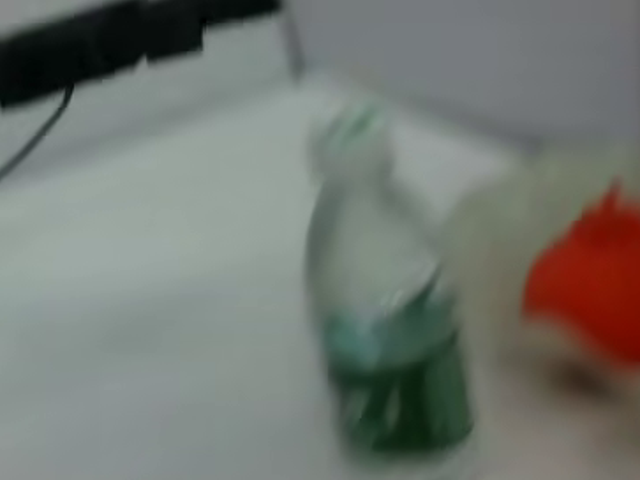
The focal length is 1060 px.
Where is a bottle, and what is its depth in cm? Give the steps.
Location: (388, 327)
Opposite edges: (315, 326), (454, 293)
Size in the image = sqrt((454 - 315)^2 + (326 - 293)^2) = 143 px
Actual size: about 5.9 cm
Depth = focal length * actual size / size in the image = 1060 * 5.9 / 143 = 43.7 cm
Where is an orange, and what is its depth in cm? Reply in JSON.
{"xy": [614, 283], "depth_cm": 49.0}
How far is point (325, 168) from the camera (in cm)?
40.6
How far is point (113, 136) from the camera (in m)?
0.944
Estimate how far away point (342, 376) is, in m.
0.446
